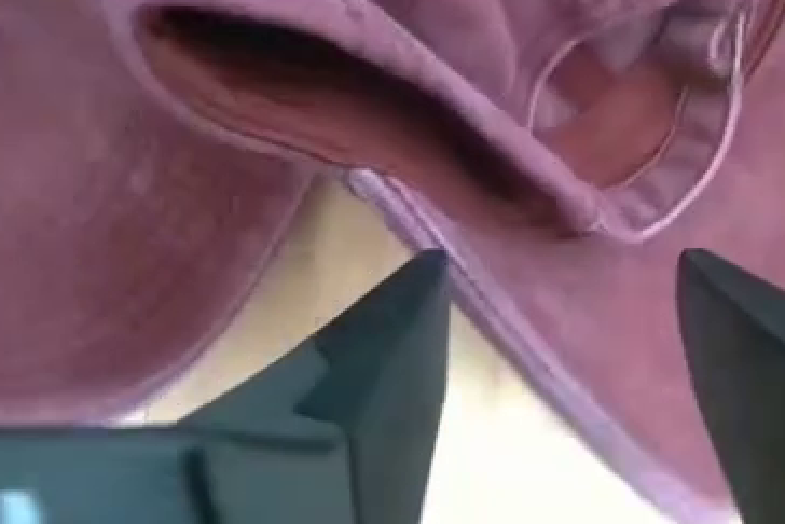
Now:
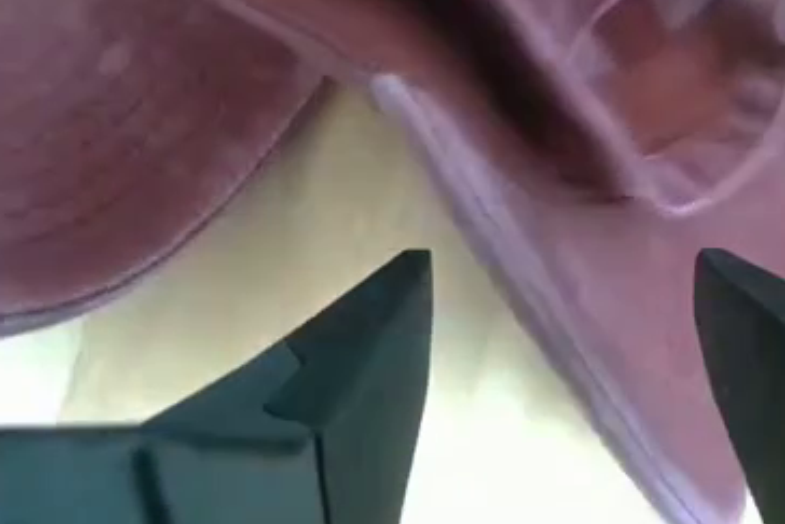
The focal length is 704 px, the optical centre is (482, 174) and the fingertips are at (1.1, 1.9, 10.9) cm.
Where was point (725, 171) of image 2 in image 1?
[681, 192]
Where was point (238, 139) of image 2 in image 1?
[253, 231]
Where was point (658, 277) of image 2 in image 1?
[629, 297]
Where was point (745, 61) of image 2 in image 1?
[688, 90]
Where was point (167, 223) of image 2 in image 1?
[205, 316]
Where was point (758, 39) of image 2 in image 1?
[697, 74]
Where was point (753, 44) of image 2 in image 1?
[693, 77]
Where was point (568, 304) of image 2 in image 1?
[546, 338]
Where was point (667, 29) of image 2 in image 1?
[613, 70]
